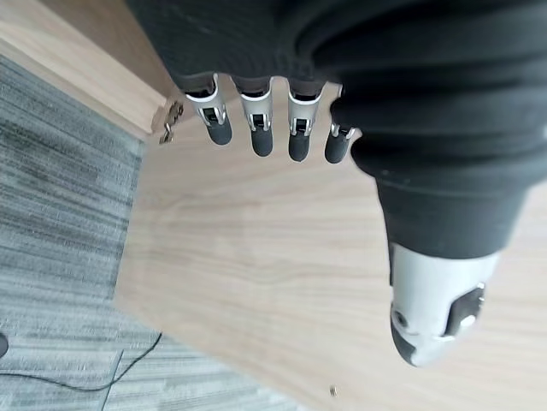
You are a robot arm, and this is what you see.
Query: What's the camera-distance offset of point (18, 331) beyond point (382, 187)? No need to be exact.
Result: 47 cm.
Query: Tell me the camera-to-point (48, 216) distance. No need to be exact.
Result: 57 cm.
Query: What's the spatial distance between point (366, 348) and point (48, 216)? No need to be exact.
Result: 67 cm.
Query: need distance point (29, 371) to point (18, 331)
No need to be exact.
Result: 9 cm.
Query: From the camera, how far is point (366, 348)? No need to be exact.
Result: 27 cm.
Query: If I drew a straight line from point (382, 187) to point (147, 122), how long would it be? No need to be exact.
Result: 74 cm.
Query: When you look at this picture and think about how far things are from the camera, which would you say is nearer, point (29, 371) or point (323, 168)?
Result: Point (323, 168).
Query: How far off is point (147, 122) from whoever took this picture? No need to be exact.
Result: 67 cm.
